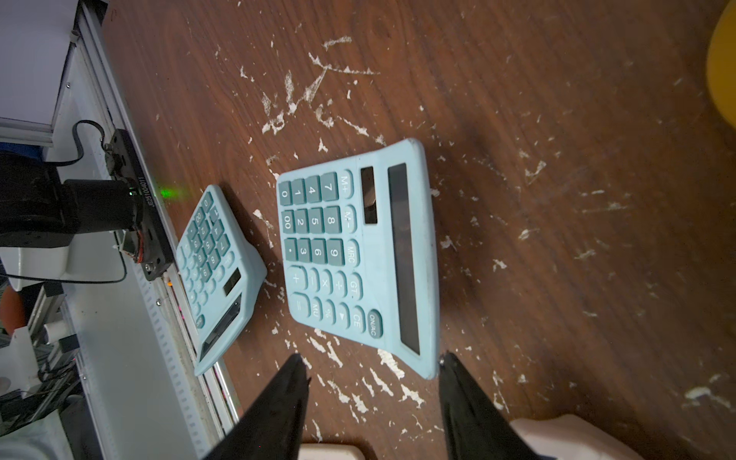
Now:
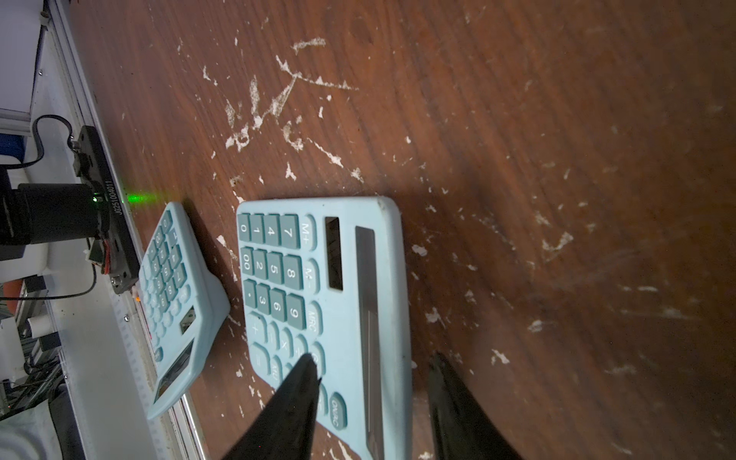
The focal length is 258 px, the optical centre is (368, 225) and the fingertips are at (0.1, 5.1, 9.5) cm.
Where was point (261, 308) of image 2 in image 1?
[302, 259]
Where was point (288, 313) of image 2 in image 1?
[329, 255]
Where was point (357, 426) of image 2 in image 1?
[392, 330]
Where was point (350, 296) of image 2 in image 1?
[384, 226]
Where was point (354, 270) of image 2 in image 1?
[387, 204]
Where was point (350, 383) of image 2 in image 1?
[385, 296]
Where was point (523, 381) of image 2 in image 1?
[517, 279]
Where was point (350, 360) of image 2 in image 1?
[385, 279]
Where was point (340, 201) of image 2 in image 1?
[374, 153]
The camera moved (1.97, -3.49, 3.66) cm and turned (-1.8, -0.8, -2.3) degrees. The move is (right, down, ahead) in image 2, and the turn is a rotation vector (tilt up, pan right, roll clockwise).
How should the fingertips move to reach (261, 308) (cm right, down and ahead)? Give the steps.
Same point in image 1: (302, 259)
Lens distortion: small
Corrected for the turn = (302, 259) rotated by (1.8, 0.8, 2.3) degrees = (305, 248)
Shift in y = 248 - 308 = -60 px
Pixels from centre = 248 - 225 = 23 px
Depth = (focal length · move down - pixels from centre · move ahead) / shift = (258 · (-3.49) - 23 · 3.66) / (-60) = (-900.42 - 84.18) / (-60) = -984.6 / (-60) = 16.4 cm
Right of the camera ≈ -6.8 cm
Down from the camera ≈ 4.9 cm
From the fingertips = (right, down, depth) - fingertips = (-6.8, 4.9, 16.4) - (0.1, 5.1, 9.5) = (-6.9, -0.2, 6.9) cm
Between the fingers? no
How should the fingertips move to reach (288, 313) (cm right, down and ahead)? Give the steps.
Same point in image 1: (329, 255)
Lens distortion: small
Corrected for the turn = (329, 255) rotated by (1.8, 0.8, 2.3) degrees = (332, 245)
Shift in y = 245 - 313 = -68 px
Pixels from centre = 245 - 225 = 20 px
Depth = (focal length · move down - pixels from centre · move ahead) / shift = (258 · (-3.49) - 20 · 3.66) / (-68) = (-900.42 - 73.2) / (-68) = -973.62 / (-68) = 14.3 cm
Right of the camera ≈ -4.4 cm
Down from the camera ≈ 4.6 cm
From the fingertips = (right, down, depth) - fingertips = (-4.4, 4.6, 14.3) - (0.1, 5.1, 9.5) = (-4.5, -0.5, 4.8) cm
Between the fingers? no
